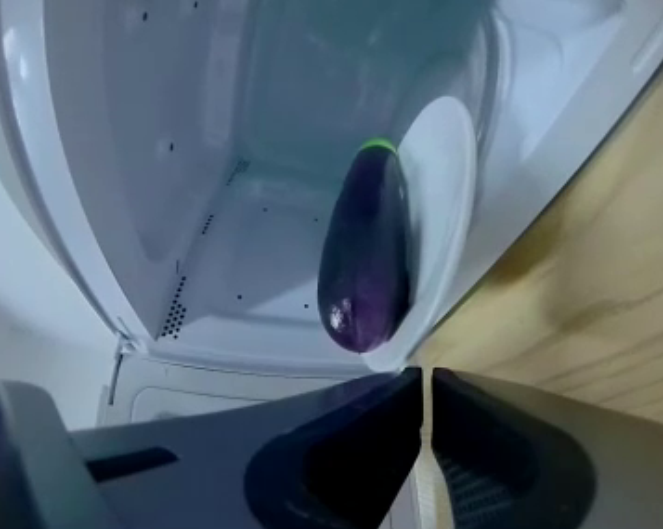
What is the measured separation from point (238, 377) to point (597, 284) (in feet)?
0.828

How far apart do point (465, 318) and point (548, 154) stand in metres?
0.146

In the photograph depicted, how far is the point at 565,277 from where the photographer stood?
0.362ft

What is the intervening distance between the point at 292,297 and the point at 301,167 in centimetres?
18.6

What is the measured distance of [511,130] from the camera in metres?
0.098

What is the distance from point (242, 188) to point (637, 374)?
1.300ft

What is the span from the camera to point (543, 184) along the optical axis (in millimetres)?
98

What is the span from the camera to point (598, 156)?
3.47 inches

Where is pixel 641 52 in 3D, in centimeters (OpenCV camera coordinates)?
(10.2, -7.5, 4.1)

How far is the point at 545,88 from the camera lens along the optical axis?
77 millimetres

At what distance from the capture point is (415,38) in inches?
8.77

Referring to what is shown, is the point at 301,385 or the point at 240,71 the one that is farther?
the point at 240,71

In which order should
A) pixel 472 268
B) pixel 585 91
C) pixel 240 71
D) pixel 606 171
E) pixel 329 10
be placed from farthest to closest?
pixel 240 71 → pixel 329 10 → pixel 472 268 → pixel 606 171 → pixel 585 91

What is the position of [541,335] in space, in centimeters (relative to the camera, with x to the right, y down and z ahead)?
(11.1, 4.3, 12.4)

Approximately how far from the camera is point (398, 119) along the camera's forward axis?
0.267 m

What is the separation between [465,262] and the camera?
0.496ft

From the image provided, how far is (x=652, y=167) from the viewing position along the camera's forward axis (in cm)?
6.1

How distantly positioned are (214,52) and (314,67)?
105 mm

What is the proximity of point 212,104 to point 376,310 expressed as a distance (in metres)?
0.288

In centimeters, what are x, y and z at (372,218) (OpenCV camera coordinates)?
(2.0, -2.3, 14.1)

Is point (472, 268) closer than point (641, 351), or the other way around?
point (641, 351)

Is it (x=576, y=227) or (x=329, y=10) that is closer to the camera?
(x=576, y=227)

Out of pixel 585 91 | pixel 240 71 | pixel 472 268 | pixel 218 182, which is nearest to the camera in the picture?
pixel 585 91
